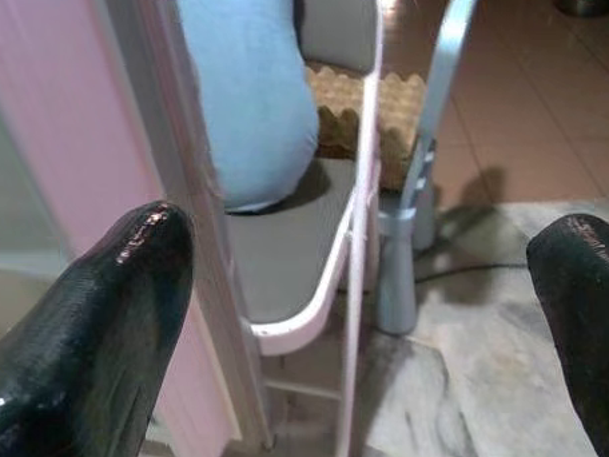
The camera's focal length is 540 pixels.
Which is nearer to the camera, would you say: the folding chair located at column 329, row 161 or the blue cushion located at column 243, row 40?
blue cushion
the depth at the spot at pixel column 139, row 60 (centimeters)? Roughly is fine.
33
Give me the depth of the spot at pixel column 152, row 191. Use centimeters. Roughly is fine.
39
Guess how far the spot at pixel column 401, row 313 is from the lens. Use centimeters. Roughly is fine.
102
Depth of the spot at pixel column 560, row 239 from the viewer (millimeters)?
93
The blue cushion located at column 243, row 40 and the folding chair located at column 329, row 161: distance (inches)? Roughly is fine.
10
